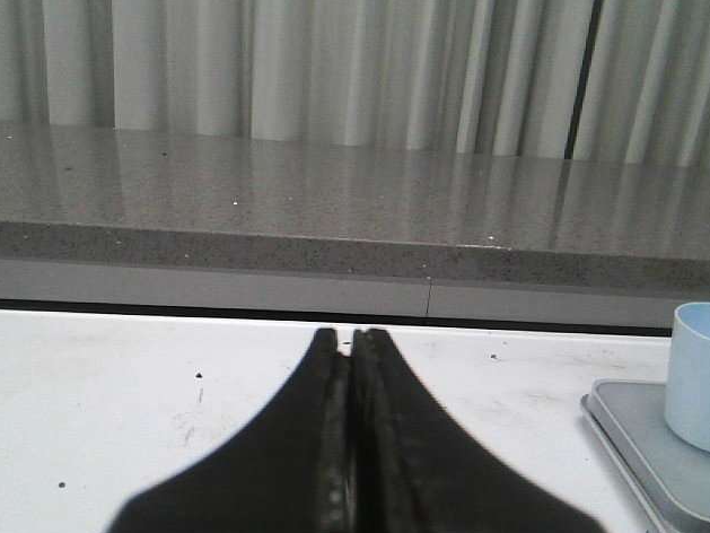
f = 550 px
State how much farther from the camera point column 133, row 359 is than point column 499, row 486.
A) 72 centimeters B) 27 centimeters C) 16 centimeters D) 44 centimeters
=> D)
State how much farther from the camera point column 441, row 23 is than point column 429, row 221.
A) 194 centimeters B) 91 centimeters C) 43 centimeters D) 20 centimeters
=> C)
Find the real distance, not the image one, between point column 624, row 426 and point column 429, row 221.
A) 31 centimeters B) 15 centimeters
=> A)
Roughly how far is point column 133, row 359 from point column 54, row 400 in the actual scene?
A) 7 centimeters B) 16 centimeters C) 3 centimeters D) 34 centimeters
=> A)
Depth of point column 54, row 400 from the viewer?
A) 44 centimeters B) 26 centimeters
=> A)
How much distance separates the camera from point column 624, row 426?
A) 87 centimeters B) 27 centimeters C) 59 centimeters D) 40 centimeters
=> D)
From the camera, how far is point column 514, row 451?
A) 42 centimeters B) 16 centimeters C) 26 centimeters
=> A)
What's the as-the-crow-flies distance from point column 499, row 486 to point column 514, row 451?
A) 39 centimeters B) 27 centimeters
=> A)
